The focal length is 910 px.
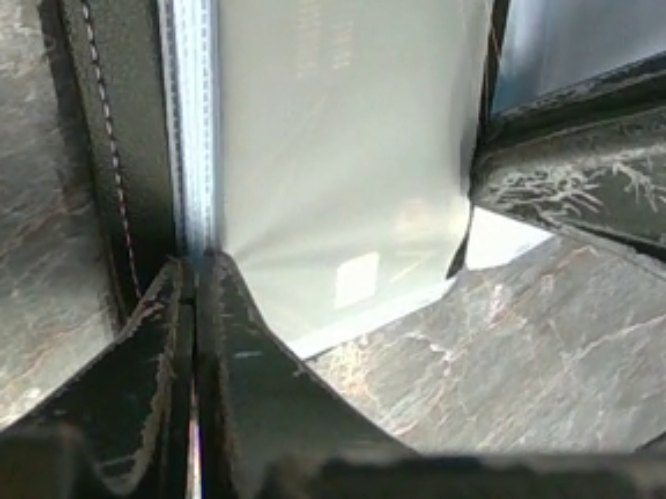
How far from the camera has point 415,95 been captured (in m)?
0.153

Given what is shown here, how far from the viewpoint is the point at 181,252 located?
0.468 ft

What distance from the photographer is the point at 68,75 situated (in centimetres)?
12.0

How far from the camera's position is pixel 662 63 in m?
0.159

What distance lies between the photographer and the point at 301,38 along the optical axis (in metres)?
0.132

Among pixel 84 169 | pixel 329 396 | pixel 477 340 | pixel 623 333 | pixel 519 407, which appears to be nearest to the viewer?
pixel 329 396

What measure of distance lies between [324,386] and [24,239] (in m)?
0.058

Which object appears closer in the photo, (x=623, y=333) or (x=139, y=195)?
(x=139, y=195)

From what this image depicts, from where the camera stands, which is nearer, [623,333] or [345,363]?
[345,363]

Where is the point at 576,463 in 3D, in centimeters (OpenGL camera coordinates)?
(0.9, -0.8, -3.6)

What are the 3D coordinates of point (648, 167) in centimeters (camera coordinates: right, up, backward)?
(5.1, 1.4, -15.5)

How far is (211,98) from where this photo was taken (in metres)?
0.128

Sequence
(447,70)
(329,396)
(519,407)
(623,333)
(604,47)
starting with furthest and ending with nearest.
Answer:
(623,333), (519,407), (604,47), (447,70), (329,396)

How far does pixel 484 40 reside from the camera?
0.158 metres

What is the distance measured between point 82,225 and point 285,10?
0.145 feet

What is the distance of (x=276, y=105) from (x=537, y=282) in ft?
0.410

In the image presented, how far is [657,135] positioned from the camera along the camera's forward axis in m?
0.151

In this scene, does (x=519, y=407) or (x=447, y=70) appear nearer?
(x=447, y=70)

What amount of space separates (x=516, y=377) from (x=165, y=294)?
158 millimetres

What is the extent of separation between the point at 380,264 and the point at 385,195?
16 millimetres

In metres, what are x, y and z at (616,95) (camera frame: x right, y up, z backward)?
(0.048, 0.026, -0.160)

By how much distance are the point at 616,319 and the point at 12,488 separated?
0.271 metres

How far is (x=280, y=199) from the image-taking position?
0.483ft
